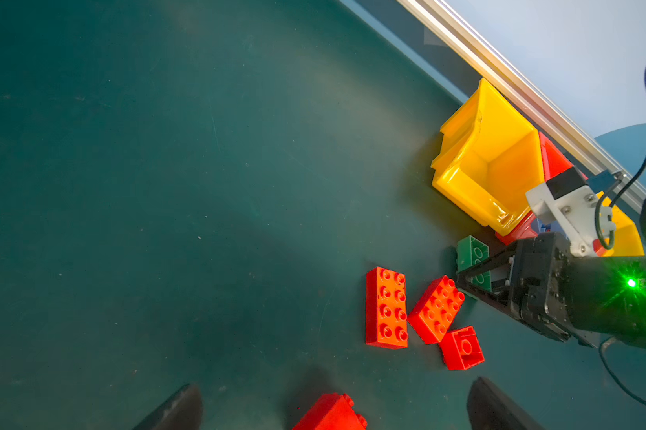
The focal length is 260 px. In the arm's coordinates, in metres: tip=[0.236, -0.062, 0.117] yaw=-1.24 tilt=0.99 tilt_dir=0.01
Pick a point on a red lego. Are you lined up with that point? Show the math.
Red lego: at (327, 427)
Spot straight below the gripper: (260, 382)
Error right in the picture ~ 0.038 m
Error up in the picture ~ -0.024 m
Picture right, in the arm's axes = (cos(yaw), sin(yaw)) = (cos(-1.24), sin(-1.24)) = (0.325, -0.946)
Picture up, in the arm's axes = (-sin(yaw), cos(yaw)) = (0.946, 0.325)
Move = error right * picture right + error up * picture up = 0.038 * (0.325, -0.946) + (-0.024) * (0.946, 0.325) = (-0.010, -0.044) m
New position = tip + move = (0.236, -0.062) + (-0.010, -0.044) = (0.226, -0.106) m
Distance to move = sqrt((-0.010)**2 + (-0.044)**2) = 0.045 m
Lined up (within 0.02 m)? 0.045 >= 0.02, so no
